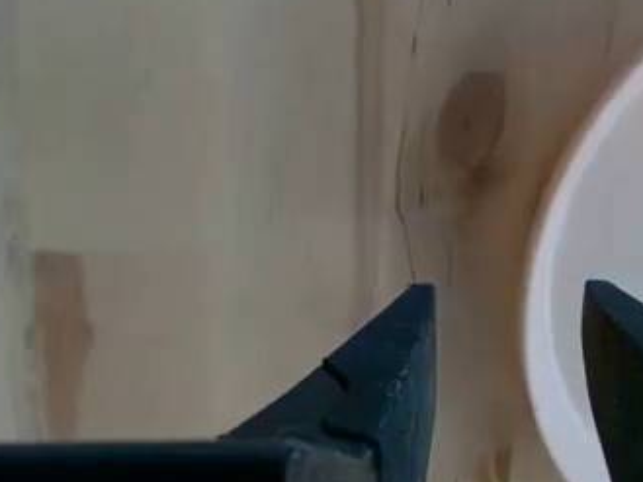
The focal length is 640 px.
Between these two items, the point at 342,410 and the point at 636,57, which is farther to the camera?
the point at 636,57

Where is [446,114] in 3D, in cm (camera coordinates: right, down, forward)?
(3.2, -3.3, 16.0)

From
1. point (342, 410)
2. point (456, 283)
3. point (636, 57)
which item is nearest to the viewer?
point (342, 410)

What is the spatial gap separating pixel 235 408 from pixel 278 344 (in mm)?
23

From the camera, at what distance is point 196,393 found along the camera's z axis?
0.189 m

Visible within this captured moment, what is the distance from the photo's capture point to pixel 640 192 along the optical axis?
162mm

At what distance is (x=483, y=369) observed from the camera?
0.182 metres

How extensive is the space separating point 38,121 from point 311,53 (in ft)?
0.223

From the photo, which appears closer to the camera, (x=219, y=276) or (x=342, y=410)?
(x=342, y=410)

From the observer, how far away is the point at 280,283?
0.178 meters

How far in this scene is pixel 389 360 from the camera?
0.248ft

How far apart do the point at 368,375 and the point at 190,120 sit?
0.110m

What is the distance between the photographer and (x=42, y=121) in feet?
0.552

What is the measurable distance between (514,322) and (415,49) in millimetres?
82

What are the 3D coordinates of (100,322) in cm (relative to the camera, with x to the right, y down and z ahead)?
(-5.7, 2.1, 18.4)

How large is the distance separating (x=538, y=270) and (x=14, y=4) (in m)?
0.141

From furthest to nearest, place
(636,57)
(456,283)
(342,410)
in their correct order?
1. (456,283)
2. (636,57)
3. (342,410)

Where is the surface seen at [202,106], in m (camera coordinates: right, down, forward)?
(-0.028, -0.034, 0.164)

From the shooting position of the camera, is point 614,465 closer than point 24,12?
Yes

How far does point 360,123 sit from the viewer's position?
163 mm

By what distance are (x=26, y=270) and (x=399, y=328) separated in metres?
0.128

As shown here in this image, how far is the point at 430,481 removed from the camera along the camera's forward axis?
19.5cm

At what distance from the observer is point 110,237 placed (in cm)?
17.7
